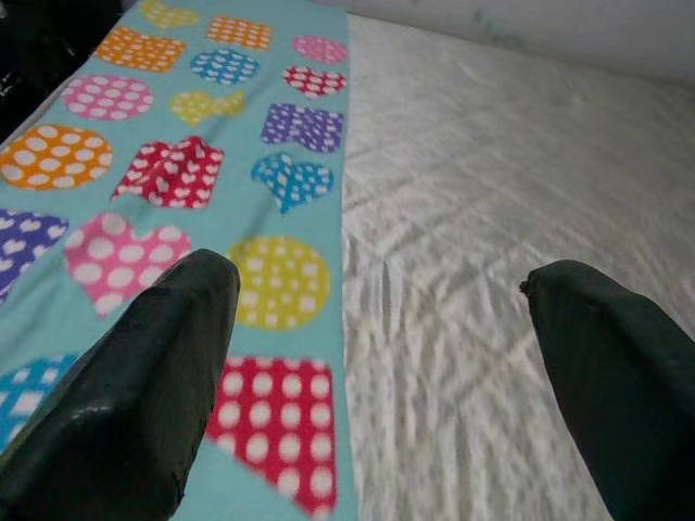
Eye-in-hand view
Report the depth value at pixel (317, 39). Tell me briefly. The estimated depth of pixel (317, 39) from the camera is 70.2 centimetres.
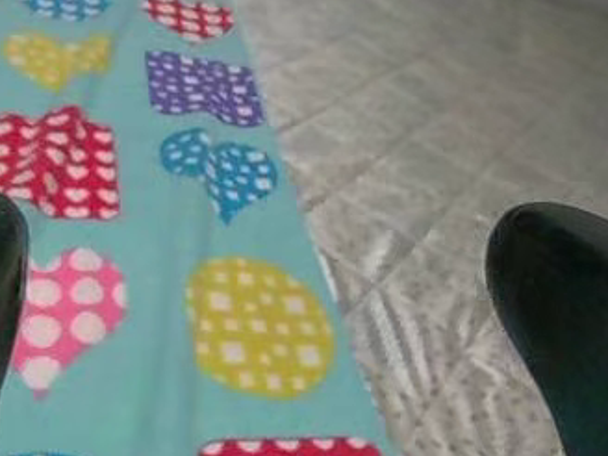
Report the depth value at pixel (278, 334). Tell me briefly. The estimated depth of pixel (278, 334) from the camera is 41.0 centimetres.
